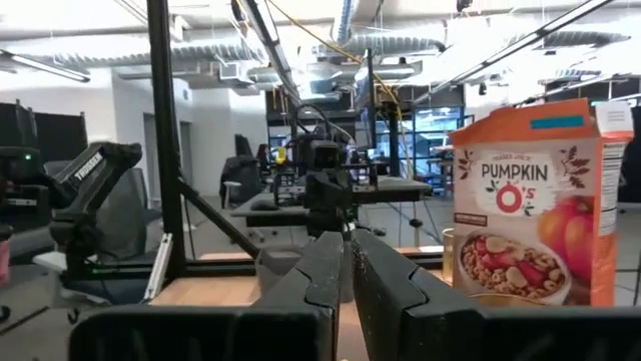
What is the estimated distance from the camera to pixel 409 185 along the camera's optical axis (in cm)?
129.8

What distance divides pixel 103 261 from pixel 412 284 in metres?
0.949

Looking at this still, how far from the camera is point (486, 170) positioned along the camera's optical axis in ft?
1.564

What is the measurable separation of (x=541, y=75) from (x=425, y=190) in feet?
17.320

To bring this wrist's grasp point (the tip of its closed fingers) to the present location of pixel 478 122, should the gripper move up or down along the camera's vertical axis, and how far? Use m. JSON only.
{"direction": "up", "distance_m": 0.105}

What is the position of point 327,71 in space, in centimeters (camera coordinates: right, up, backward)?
(17.9, 186.0, -548.3)

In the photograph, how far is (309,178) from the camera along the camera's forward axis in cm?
53.7

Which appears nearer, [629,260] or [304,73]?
[629,260]

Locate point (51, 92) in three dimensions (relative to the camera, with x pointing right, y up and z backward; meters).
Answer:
(-3.481, 1.175, -4.235)

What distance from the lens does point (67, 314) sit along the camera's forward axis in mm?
2370

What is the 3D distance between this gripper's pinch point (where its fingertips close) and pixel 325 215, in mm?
614

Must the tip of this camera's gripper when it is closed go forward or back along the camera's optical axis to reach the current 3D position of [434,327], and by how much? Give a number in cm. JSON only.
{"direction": "back", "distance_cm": 5.8}

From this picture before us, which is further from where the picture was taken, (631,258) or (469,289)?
(631,258)

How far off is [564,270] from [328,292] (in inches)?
17.71

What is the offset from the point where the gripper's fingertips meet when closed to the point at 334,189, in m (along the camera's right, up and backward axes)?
(0.017, 0.008, -0.395)

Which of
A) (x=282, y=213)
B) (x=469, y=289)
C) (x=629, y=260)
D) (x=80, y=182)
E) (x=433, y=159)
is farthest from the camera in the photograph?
(x=433, y=159)

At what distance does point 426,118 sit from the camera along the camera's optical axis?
544.0 cm

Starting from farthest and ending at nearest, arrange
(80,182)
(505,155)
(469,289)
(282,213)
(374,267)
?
(282,213)
(80,182)
(469,289)
(505,155)
(374,267)

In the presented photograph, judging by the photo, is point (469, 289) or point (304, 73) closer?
point (469, 289)

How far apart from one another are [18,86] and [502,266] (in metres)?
5.474

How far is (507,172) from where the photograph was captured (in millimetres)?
447

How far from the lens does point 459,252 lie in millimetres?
531

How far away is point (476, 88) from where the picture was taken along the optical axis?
539.2 centimetres

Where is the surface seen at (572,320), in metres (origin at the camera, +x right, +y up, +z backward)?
(0.027, -0.015, -0.034)

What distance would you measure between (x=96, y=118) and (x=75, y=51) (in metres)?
0.893

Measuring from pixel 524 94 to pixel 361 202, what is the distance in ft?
17.293

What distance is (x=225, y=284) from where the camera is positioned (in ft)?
2.366
